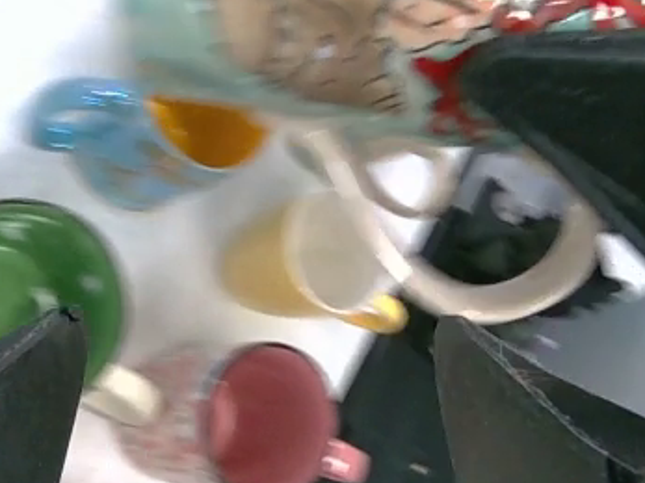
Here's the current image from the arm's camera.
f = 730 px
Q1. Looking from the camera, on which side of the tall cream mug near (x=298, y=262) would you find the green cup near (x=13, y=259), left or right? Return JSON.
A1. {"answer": "left"}

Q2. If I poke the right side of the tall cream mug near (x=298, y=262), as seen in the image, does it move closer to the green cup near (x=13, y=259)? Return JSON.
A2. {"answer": "yes"}

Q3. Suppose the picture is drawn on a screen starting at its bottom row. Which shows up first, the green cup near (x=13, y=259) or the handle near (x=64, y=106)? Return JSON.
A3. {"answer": "the green cup"}

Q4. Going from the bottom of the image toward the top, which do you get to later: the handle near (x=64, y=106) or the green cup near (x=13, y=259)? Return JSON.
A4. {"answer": "the handle"}

